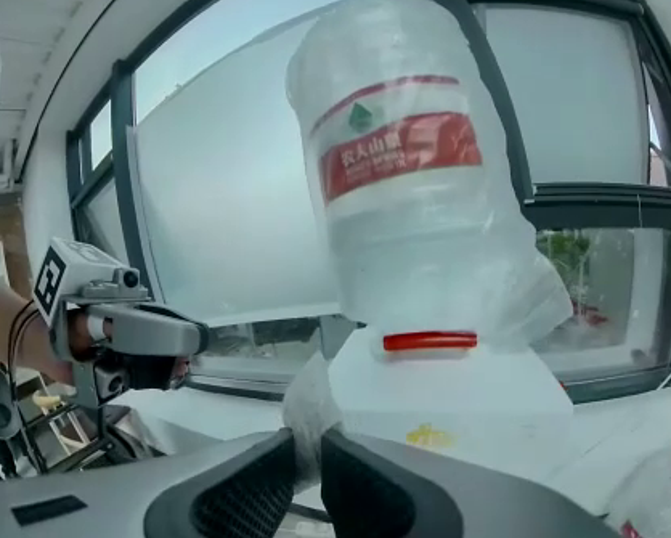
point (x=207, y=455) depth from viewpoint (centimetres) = 6.2
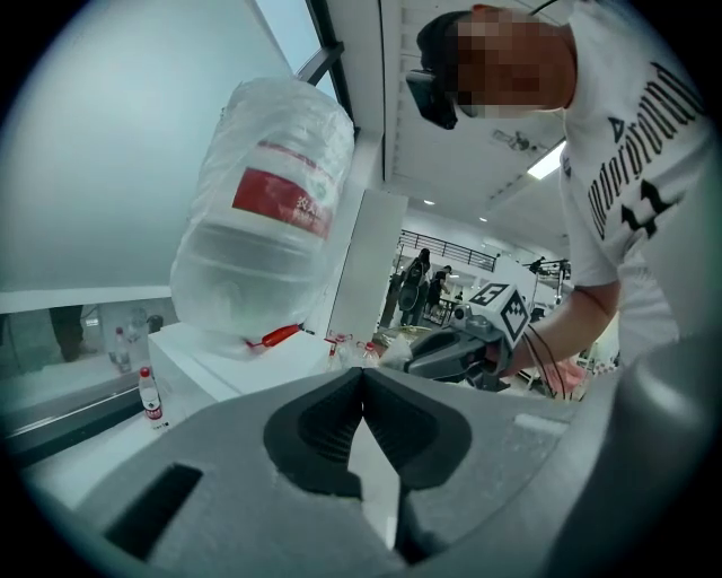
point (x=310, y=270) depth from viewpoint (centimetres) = 27.7
